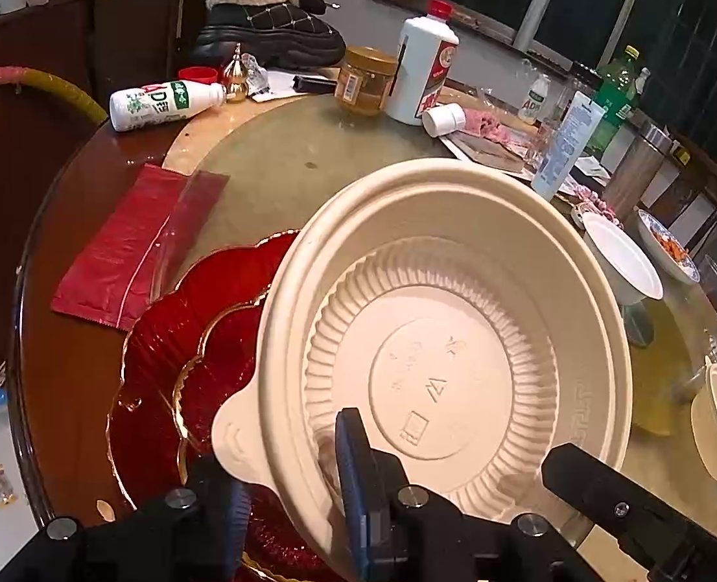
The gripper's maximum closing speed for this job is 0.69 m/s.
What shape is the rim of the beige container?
Round

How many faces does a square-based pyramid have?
Five faces

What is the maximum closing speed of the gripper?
The maximum closing speed is 0.69 m/s.

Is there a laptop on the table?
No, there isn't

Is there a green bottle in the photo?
Yes, there is a green bottle near the back of the table.

Depth of point [584, 380] from the viewer?
14.6 cm.

The red plates at [192, 373] — depth?
15.9 cm.

